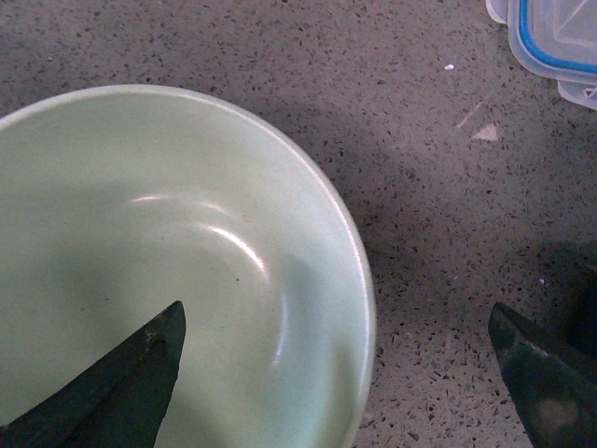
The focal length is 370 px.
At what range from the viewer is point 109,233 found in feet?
0.49

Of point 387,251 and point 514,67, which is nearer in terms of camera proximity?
point 387,251

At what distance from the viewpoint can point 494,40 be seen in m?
0.18

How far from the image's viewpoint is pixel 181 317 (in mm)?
98

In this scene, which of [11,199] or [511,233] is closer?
[11,199]

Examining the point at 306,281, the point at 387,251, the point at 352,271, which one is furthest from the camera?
the point at 387,251

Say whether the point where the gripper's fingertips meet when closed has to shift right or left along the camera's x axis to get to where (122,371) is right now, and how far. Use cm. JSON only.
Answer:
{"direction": "left", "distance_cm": 4.2}

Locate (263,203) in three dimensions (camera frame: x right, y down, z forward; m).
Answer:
(-0.013, -0.009, 0.135)

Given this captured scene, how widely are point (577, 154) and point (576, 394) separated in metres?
0.14

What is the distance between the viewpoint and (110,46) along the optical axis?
0.17m

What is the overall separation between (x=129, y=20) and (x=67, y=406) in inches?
6.89

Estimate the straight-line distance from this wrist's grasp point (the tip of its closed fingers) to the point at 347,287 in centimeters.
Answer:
1.0

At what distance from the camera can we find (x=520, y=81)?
0.18 metres

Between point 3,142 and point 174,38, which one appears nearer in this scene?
point 3,142

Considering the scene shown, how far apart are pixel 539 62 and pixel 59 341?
23.9cm

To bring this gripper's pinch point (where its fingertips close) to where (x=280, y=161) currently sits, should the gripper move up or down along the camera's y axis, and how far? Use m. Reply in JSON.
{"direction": "up", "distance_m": 0.042}

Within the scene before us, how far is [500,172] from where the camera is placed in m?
0.17

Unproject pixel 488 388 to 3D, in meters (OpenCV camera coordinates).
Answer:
(0.077, 0.065, 0.150)

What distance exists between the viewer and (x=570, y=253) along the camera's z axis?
16.2cm

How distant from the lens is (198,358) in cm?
14.6

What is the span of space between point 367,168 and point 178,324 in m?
0.11

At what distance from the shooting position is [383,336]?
0.498 feet

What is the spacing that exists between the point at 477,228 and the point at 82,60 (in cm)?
19.4

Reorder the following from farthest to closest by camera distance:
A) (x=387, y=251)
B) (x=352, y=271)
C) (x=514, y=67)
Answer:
(x=514, y=67) > (x=387, y=251) > (x=352, y=271)

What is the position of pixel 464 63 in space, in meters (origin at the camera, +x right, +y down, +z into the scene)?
(0.080, -0.080, 0.178)

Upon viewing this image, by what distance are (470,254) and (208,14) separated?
16.5cm

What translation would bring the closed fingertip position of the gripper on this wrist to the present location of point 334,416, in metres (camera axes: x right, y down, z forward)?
(0.002, 0.029, 0.001)
